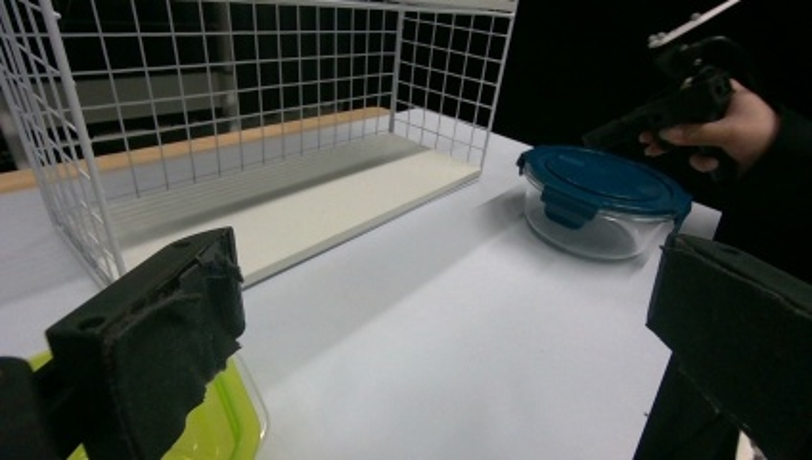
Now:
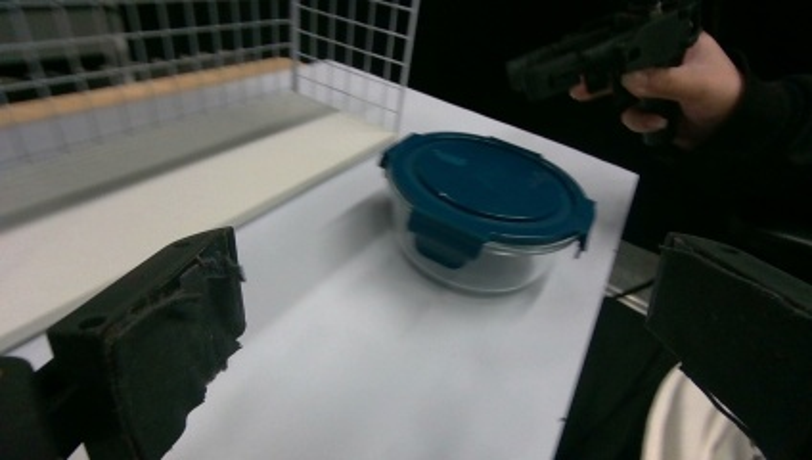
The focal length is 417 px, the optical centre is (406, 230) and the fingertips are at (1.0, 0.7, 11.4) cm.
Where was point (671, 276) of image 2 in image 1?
[728, 220]
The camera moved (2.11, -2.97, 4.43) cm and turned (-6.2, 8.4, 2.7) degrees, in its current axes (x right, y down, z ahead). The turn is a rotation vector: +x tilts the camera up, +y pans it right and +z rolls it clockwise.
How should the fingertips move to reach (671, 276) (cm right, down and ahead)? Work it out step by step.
Match in image 1: (728, 220)
Lens distortion: small
Without the rotation = (728, 220) rotated by (6.2, -8.4, -2.7) degrees = (641, 165)
Disparity in y = 165 - 276 = -111 px
Pixels from centre = 165 - 230 = -65 px
Depth = (focal length * move down - pixels from centre * move ahead) / disparity = (417 * (-2.97) - (-65) * 4.43) / (-111) = (-1238.49 - (-287.95)) / (-111) = -950.54 / (-111) = 8.6 cm
Right of the camera = (x - centre x) * depth / focal length = (671 - 406) * 8.6 / 417 = 5.5 cm
Down from the camera = (y - centre y) * depth / focal length = (276 - 230) * 8.6 / 417 = 0.9 cm
From the fingertips = (right, down, depth) - fingertips = (5.5, 0.9, 8.6) - (1.0, 0.7, 11.4) = (4.5, 0.2, -2.8) cm
Between the fingers? maybe
